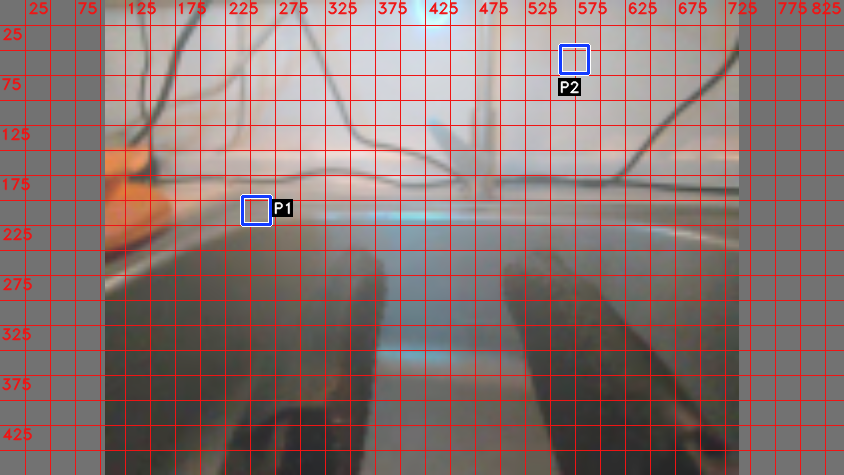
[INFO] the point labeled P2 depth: 40.7 centimeters
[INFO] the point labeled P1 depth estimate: 39.5 centimeters
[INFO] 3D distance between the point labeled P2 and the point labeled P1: 35.8 centimeters
